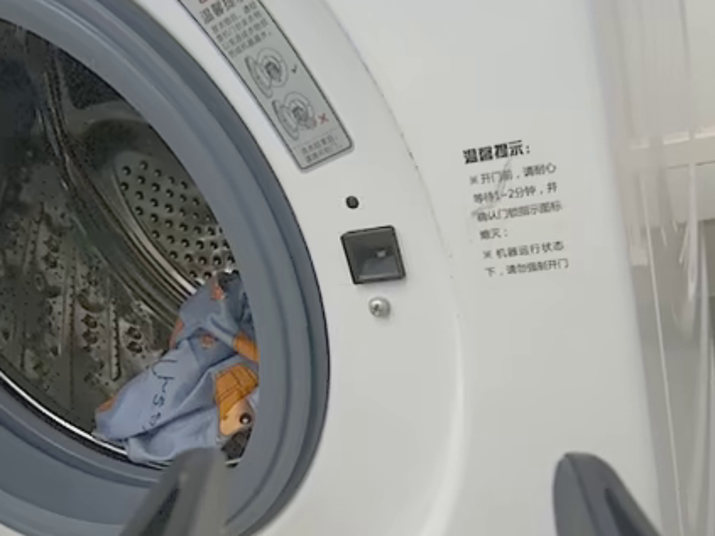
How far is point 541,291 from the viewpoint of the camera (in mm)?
267

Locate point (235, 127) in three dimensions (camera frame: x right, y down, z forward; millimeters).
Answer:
(-43, -50, 306)

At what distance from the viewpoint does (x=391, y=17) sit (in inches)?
9.72

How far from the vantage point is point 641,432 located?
27.6cm

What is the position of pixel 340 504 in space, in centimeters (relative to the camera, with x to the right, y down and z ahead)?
(-0.7, 10.8, 36.8)

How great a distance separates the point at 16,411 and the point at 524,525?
1.138 feet

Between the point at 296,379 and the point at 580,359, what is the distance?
0.122 m

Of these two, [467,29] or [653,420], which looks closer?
[467,29]

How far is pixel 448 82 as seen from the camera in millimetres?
249

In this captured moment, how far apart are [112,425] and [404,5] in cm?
36.9

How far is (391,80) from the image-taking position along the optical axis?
25.5cm

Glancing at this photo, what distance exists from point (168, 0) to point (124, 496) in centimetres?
29.5

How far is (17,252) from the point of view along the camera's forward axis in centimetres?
65.5

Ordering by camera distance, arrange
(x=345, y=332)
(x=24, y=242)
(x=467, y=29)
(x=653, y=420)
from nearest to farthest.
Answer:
1. (x=467, y=29)
2. (x=653, y=420)
3. (x=345, y=332)
4. (x=24, y=242)

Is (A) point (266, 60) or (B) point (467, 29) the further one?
(A) point (266, 60)

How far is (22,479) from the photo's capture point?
47.1 cm

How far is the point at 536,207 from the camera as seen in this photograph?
255 mm

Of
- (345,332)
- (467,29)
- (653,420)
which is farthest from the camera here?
(345,332)

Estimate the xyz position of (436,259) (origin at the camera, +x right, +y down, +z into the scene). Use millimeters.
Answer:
(29, -2, 294)

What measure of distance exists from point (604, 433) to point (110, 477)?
317 mm

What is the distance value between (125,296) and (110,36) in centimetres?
42.6

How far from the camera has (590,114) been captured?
0.239 metres

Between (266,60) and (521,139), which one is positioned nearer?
(521,139)
